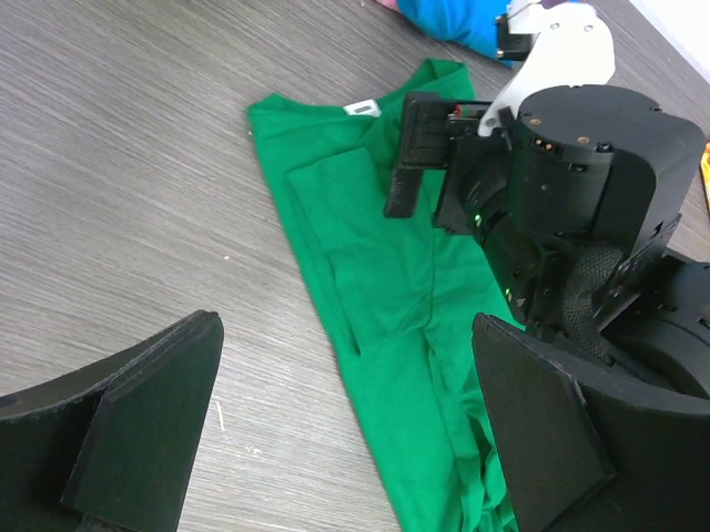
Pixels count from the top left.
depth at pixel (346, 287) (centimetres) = 37.4
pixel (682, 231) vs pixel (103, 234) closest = pixel (103, 234)
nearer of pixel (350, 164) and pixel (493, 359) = pixel (493, 359)
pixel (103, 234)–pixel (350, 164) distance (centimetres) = 19.9
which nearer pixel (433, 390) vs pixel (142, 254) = pixel (142, 254)
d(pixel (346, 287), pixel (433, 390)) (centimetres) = 13.4
